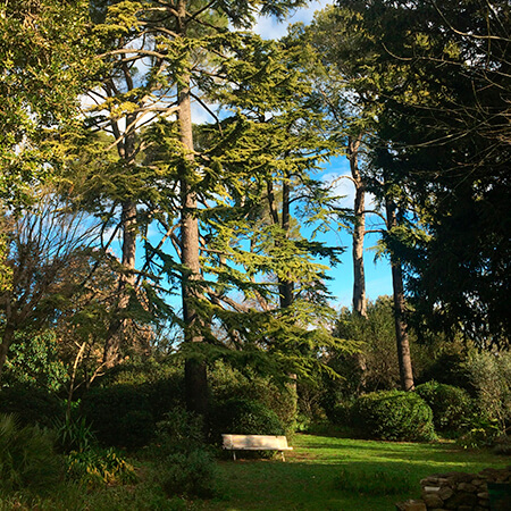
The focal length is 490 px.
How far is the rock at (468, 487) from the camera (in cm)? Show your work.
Opposite edges: (453, 486), (479, 488)
True size ≈ 35.9 cm
Size in pixels = √((479 - 453)² + (488 - 486)²) = 26 px
Depth = focal length · true size / size in pixels = 490 · 35.9 / 26 = 676.6 cm
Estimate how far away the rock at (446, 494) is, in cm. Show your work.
Opposite edges: (438, 493), (453, 493)
True size ≈ 20.7 cm
Size in pixels = 453 - 438 = 15 px
Depth = focal length · true size / size in pixels = 490 · 20.7 / 15 = 676.2 cm
